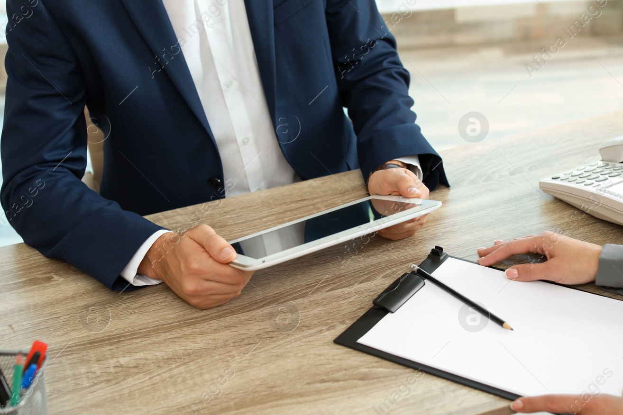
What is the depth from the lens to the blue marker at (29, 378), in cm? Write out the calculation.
Edge pixels: (35, 363), (22, 389)
Real size across the line of sight ≈ 3.7 cm
Size in pixels = sqrt((35 - 22)^2 + (389 - 363)^2) = 29 px
Focal length ≈ 600 px
Distance = focal length * real size / size in pixels = 600 * 3.7 / 29 = 76.6 cm
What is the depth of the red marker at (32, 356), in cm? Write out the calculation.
Edge pixels: (38, 340), (25, 370)
Real size across the line of sight ≈ 4.2 cm
Size in pixels = sqrt((38 - 25)^2 + (370 - 340)^2) = 33 px
Distance = focal length * real size / size in pixels = 600 * 4.2 / 33 = 76.4 cm
